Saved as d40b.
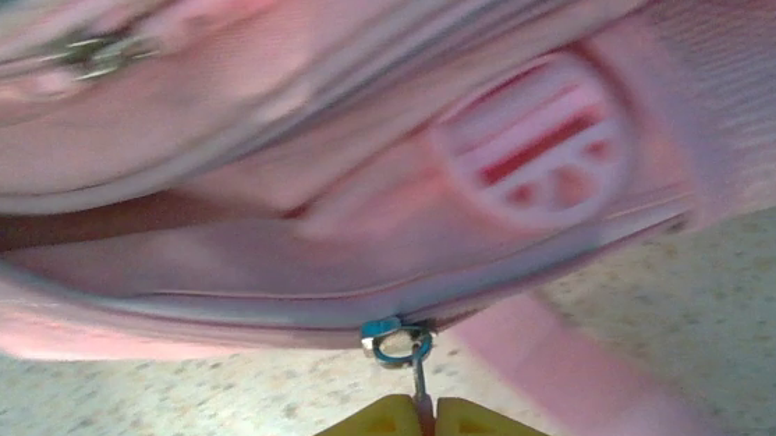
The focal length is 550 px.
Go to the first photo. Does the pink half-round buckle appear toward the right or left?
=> right
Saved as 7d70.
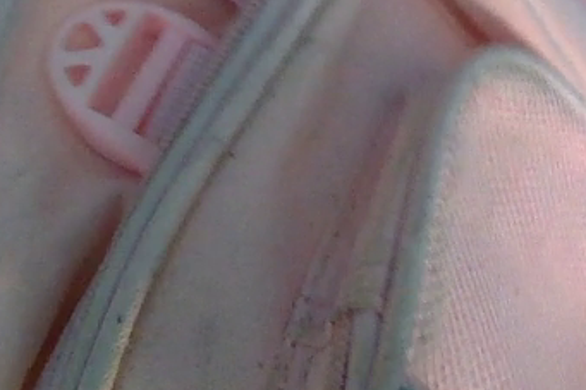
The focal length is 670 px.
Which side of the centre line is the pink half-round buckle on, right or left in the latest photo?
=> left
